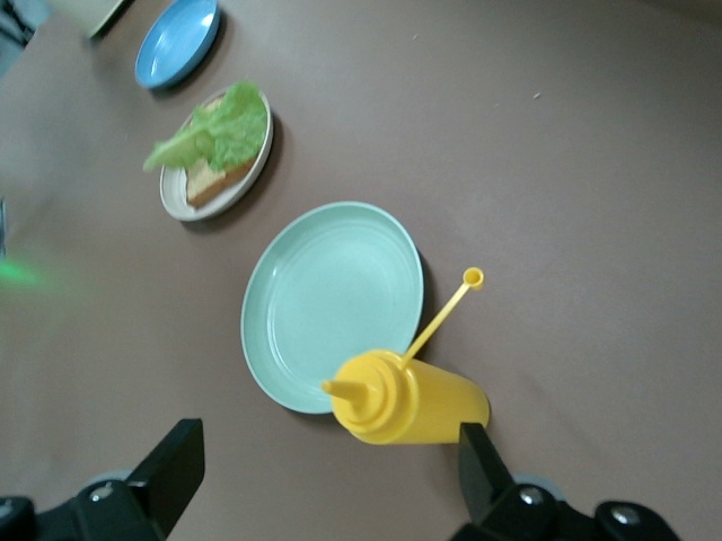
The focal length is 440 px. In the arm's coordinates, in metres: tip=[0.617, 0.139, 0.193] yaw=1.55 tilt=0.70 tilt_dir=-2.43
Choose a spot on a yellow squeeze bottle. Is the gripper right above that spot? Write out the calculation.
Yellow squeeze bottle: at (389, 397)
Where the gripper would land: (399, 433)
Gap right in the picture ≈ 0.001 m
Gap up in the picture ≈ 0.016 m
Picture right, in the arm's axes = (cos(yaw), sin(yaw)) = (cos(1.55), sin(1.55)) = (0.021, 1.000)
Picture up, in the arm's axes = (-sin(yaw), cos(yaw)) = (-1.000, 0.021)
Move = gap right · picture right + gap up · picture up = 0.001 · (0.021, 1.000) + 0.016 · (-1.000, 0.021) = (-0.016, 0.001) m
New position = tip + move = (0.617, 0.139) + (-0.016, 0.001) = (0.601, 0.140) m
Length of the move = √((-0.016)² + 0.001²) = 0.016 m
Lined up (within 0.02 m)? 0.016 < 0.02, so yes
